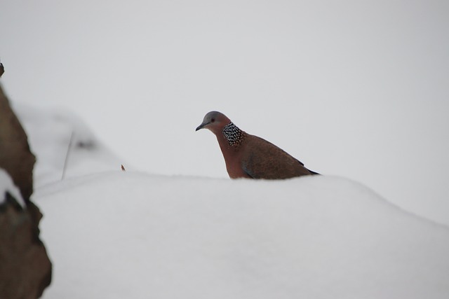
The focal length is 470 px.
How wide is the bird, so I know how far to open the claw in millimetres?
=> 92
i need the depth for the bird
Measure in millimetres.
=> 946
